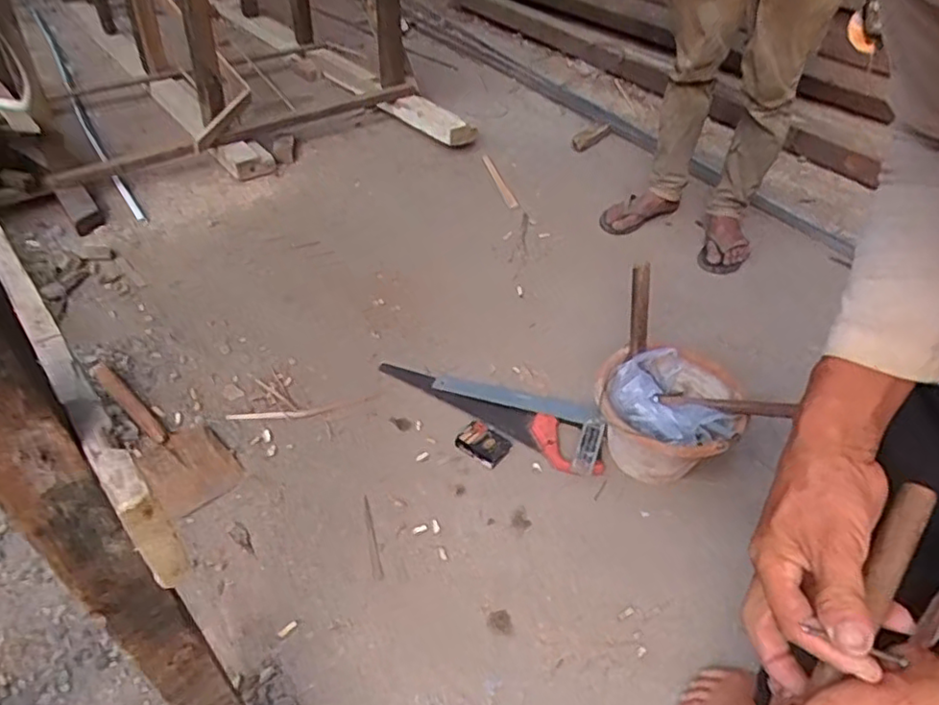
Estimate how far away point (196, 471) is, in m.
1.116
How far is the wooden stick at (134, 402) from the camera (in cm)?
122.6
